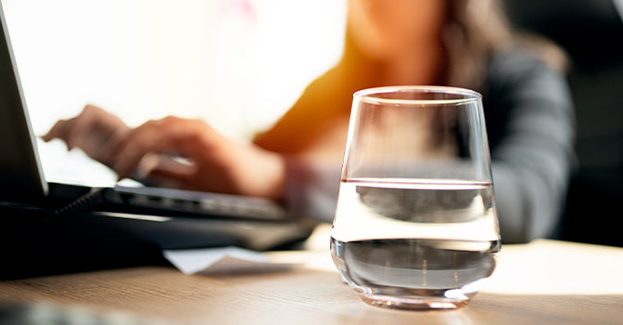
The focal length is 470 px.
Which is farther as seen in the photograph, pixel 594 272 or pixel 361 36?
pixel 361 36

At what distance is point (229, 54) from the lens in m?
1.95

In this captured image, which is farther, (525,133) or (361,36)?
(361,36)

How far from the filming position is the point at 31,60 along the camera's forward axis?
0.38m

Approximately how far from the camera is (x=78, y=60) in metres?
0.48

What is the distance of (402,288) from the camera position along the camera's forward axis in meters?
0.23

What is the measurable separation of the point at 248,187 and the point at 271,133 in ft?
3.27

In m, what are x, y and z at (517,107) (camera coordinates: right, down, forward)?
(0.48, -0.13, 1.08)

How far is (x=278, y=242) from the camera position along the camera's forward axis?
1.59 feet

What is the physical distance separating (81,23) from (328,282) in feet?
1.24

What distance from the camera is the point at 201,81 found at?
1.06m

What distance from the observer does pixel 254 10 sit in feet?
7.25

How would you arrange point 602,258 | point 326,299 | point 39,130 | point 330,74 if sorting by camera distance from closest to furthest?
point 326,299 < point 39,130 < point 602,258 < point 330,74

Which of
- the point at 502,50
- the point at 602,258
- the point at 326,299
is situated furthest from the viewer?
the point at 502,50

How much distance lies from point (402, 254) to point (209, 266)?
20 centimetres

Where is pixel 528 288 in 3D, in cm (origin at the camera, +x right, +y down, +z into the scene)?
(15, 9, 32)

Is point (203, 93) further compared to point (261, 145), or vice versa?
point (261, 145)

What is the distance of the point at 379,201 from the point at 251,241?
25 centimetres

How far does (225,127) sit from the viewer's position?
172cm

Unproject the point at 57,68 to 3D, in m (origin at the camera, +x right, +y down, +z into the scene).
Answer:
(-0.24, -0.09, 0.44)

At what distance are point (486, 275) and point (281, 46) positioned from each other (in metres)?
2.14

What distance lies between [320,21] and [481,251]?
7.70 feet

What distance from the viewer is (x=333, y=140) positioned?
5.68ft
